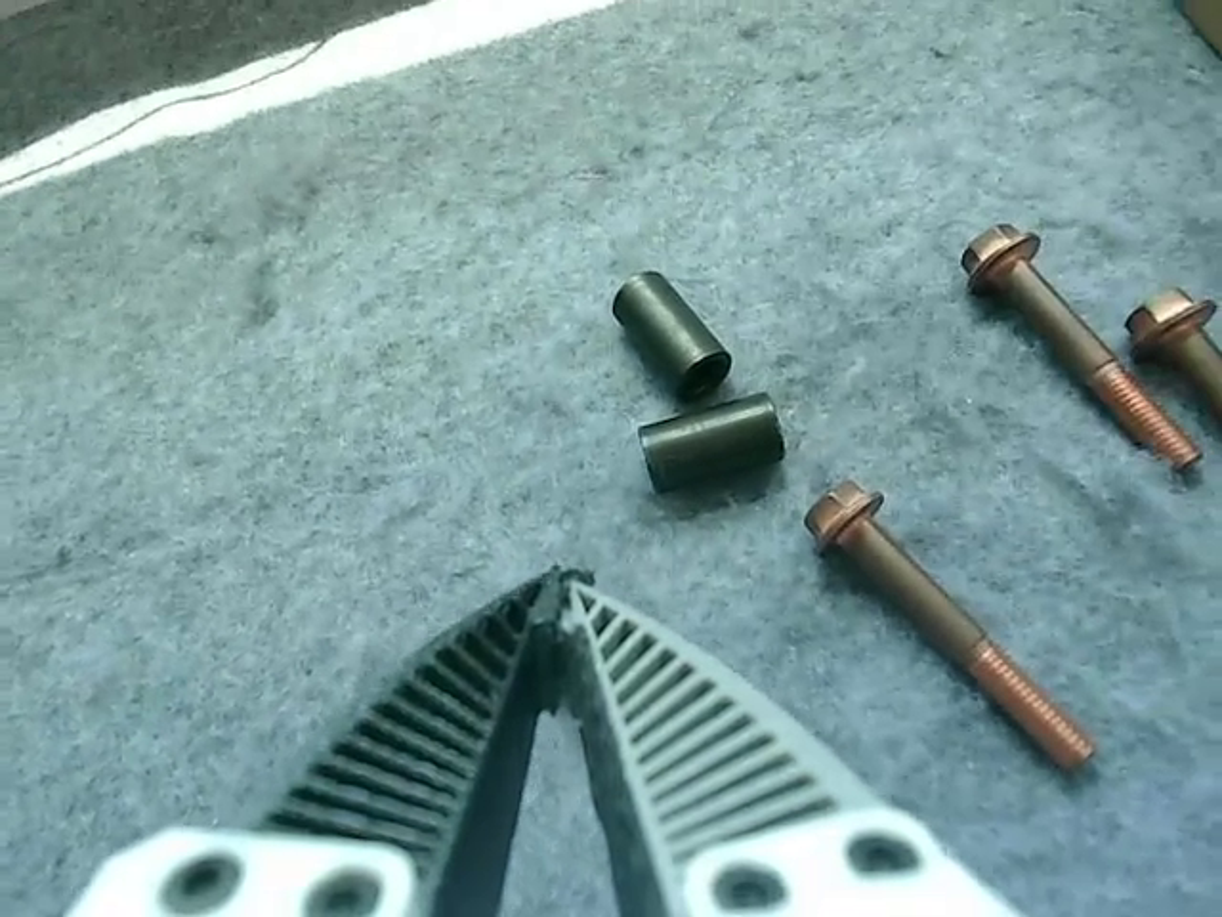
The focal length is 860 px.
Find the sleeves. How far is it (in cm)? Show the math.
Location: (673, 333)
Endpoints: (624, 282), (714, 388)
Apparent span = sqrt((714 - 624)**2 + (388 - 282)**2) = 139 px
Physical span ~ 3.9 cm
Distance = focal length * physical span / apparent span = 860 * 3.9 / 139 = 24.1 cm
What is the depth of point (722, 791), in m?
0.087
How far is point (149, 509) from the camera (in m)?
0.253
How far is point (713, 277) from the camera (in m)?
0.253
